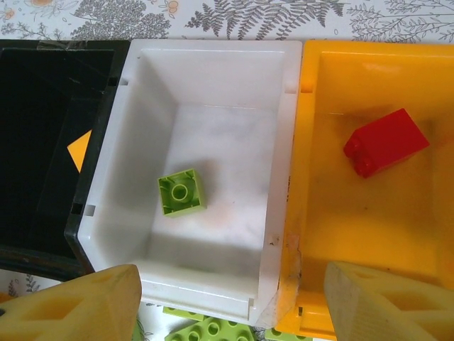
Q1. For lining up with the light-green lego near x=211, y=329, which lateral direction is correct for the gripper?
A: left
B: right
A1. A

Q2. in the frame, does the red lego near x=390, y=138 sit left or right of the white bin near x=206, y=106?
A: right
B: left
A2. A

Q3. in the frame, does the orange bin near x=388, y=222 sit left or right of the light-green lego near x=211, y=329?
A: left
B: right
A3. B

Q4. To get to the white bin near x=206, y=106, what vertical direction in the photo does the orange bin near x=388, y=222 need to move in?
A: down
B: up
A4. B

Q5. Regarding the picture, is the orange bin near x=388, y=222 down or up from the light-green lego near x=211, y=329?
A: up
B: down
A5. A

